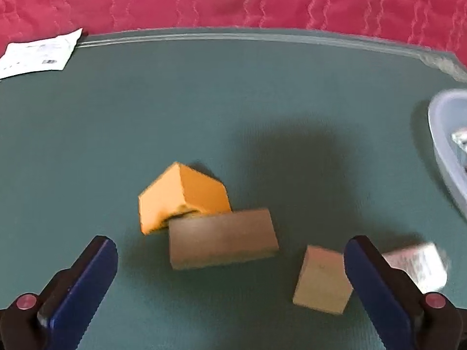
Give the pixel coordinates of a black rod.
Not visible
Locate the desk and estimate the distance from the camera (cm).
37,152, 22.0 centimeters
